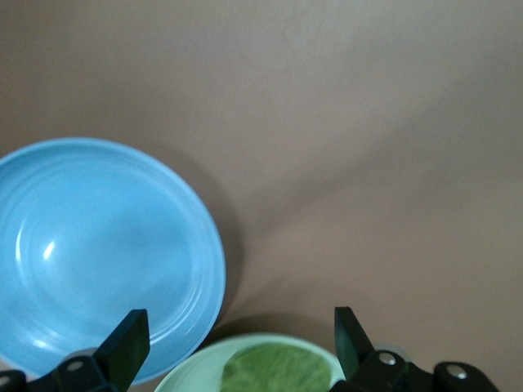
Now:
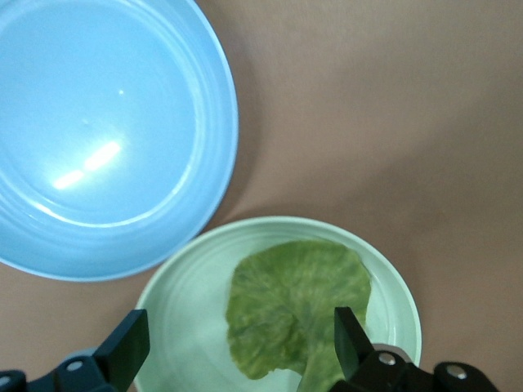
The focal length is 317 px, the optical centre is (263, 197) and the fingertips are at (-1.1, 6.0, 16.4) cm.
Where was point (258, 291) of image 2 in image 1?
[242, 384]
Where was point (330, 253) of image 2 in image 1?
[299, 352]
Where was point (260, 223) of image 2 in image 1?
[243, 341]
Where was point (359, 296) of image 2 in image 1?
[321, 384]
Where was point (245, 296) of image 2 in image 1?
[232, 389]
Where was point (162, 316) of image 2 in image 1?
out of view
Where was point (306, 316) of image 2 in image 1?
out of view
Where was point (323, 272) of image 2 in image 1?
[293, 366]
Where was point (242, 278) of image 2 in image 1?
[229, 373]
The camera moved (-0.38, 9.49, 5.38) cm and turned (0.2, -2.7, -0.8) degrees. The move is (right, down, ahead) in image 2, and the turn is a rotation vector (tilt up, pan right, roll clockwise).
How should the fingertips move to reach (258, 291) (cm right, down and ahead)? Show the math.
Same point in image 1: (242, 384)
Lens distortion: small
Corrected for the turn = (242, 384) rotated by (-0.2, 2.7, 0.8) degrees = (254, 385)
Shift in y = 385 - 291 = 94 px
Pixels from centre = 385 - 197 = 188 px
Depth = (focal length * move down - pixels from centre * move ahead) / shift = (317 * 9.49 - 188 * 5.38) / 94 = (3008.33 - 1011.44) / 94 = 1996.89 / 94 = 21.2 cm
Right of the camera = (x - centre x) * depth / focal length = (258 - 263) * 21.2 / 317 = -0.3 cm
Down from the camera = (y - centre y) * depth / focal length = (291 - 197) * 21.2 / 317 = 6.3 cm
Offset = (right, down, depth) - fingertips = (-0.3, 6.3, 21.2) - (-1.1, 6.0, 16.4) = (0.8, 0.3, 4.8) cm
Would closing now pinch that exact spot? no
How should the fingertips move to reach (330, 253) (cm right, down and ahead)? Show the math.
Same point in image 1: (299, 352)
Lens distortion: small
Corrected for the turn = (299, 352) rotated by (-0.2, 2.7, 0.8) degrees = (312, 355)
Shift in y = 355 - 253 = 102 px
Pixels from centre = 355 - 197 = 158 px
Depth = (focal length * move down - pixels from centre * move ahead) / shift = (317 * 9.49 - 158 * 5.38) / 102 = (3008.33 - 850.04) / 102 = 2158.29 / 102 = 21.2 cm
Right of the camera = (x - centre x) * depth / focal length = (330 - 263) * 21.2 / 317 = 4.5 cm
Down from the camera = (y - centre y) * depth / focal length = (253 - 197) * 21.2 / 317 = 3.7 cm
Offset = (right, down, depth) - fingertips = (4.5, 3.7, 21.2) - (-1.1, 6.0, 16.4) = (5.6, -2.3, 4.8) cm
Would closing now pinch that exact spot? no
